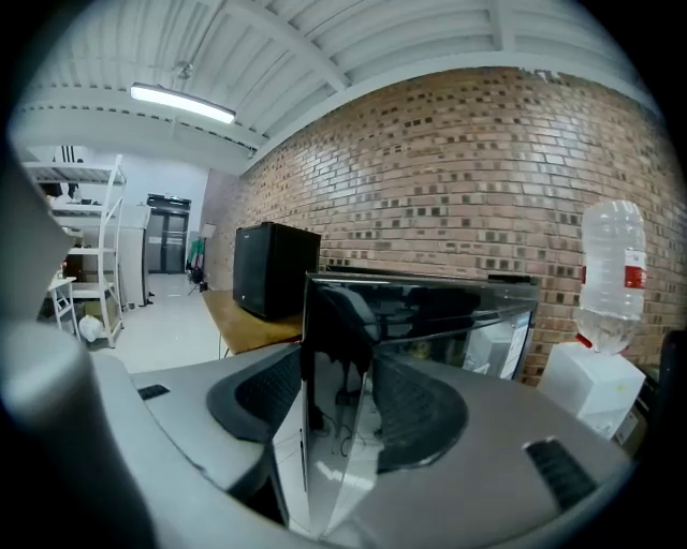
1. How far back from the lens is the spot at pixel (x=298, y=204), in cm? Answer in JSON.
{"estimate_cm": 137.8}
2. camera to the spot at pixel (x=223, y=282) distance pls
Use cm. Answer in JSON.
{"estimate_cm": 273.3}
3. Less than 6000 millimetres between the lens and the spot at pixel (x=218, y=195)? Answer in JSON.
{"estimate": true}
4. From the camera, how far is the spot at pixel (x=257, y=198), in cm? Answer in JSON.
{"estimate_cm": 192.9}
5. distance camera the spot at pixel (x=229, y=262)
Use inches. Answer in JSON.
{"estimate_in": 98.8}
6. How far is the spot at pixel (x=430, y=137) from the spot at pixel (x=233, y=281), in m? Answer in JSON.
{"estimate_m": 1.488}
